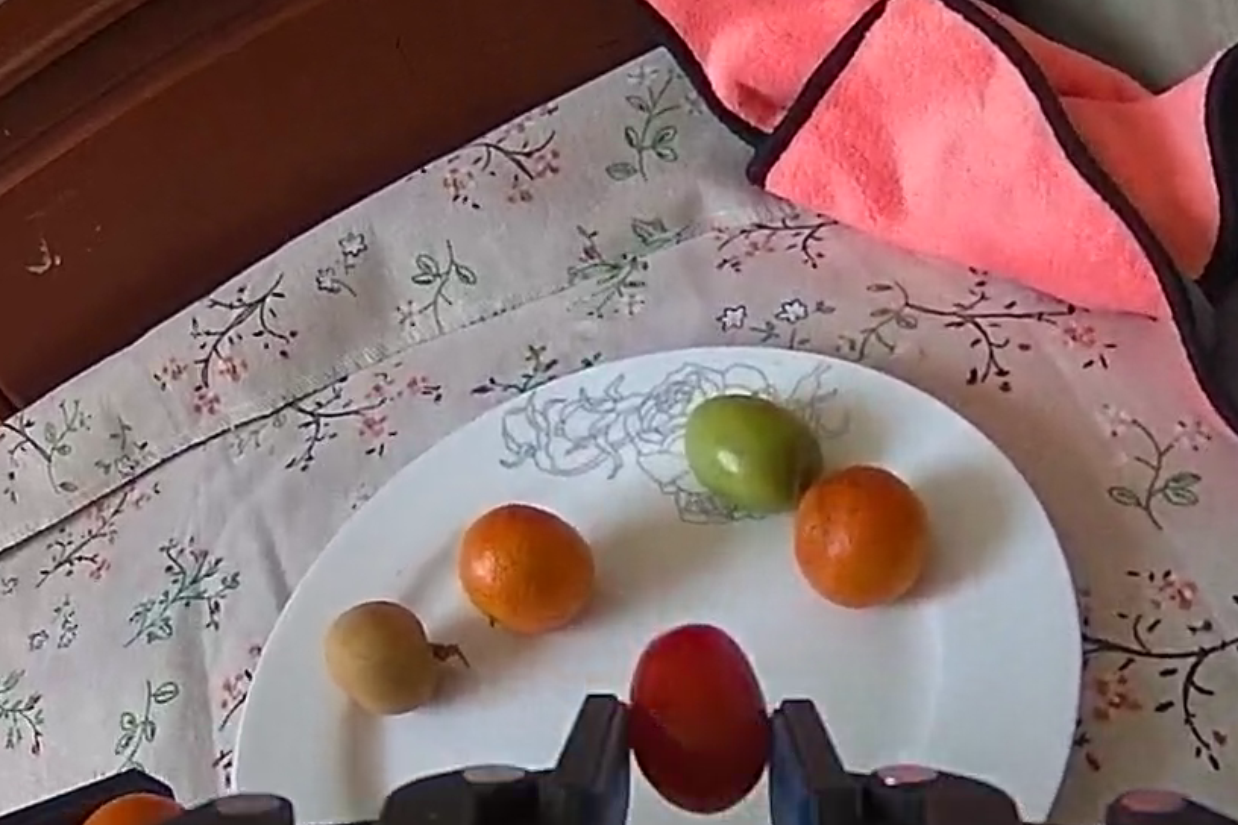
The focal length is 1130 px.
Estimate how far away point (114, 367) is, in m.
0.39
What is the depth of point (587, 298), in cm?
37.7
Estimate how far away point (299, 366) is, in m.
0.39
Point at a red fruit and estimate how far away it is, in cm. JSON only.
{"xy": [701, 722], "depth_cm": 13.6}
